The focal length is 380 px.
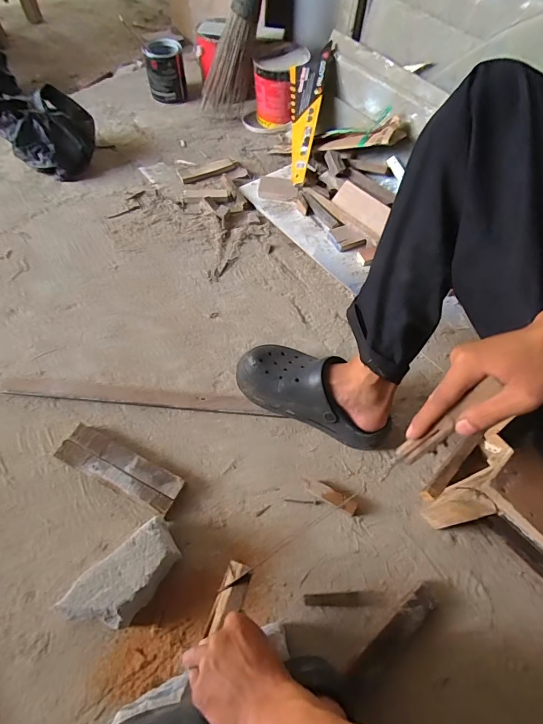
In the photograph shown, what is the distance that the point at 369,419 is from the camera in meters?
0.596

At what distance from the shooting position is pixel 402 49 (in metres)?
0.837

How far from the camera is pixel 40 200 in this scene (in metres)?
0.913

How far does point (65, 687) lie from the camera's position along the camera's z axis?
0.511 m

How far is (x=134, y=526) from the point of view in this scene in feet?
1.944

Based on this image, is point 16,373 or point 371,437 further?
point 16,373

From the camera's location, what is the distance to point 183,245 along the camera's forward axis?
0.863 m

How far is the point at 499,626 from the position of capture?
0.553m

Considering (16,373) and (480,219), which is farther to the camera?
(16,373)

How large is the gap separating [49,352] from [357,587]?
65.4cm

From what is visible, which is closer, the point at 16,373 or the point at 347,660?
the point at 347,660

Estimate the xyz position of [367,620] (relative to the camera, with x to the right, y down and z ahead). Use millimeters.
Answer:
(135, 359, 541)

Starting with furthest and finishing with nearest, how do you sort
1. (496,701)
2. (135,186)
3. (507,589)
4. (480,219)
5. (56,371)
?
(135,186) → (56,371) → (507,589) → (496,701) → (480,219)

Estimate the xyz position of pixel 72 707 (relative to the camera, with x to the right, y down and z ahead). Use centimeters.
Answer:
(-24.6, 42.7, 50.2)

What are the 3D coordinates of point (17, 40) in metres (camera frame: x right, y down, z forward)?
(-0.845, -1.078, 1.278)

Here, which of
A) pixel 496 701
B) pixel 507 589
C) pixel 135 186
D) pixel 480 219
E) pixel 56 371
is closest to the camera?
pixel 480 219

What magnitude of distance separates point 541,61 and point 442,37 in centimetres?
22.3

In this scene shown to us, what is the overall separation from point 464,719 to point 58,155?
126.7 centimetres

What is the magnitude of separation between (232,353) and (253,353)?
0.107 m

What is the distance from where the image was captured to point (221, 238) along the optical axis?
33.96 inches

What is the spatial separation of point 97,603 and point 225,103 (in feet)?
3.898

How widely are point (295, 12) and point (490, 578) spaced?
1.477m

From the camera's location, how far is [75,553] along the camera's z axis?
580 mm
